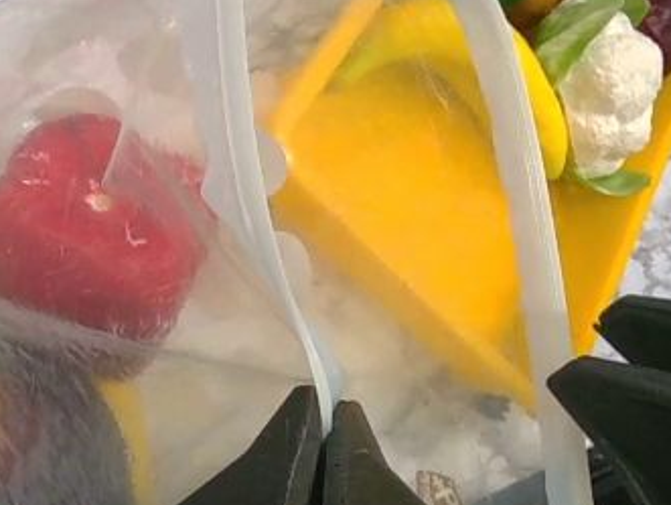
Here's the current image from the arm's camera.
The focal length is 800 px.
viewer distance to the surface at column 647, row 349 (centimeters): 21
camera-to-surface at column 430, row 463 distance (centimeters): 48
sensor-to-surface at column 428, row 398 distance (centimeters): 48
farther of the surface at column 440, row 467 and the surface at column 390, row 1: surface at column 440, row 467
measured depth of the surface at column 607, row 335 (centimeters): 21
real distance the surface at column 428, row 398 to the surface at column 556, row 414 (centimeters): 29
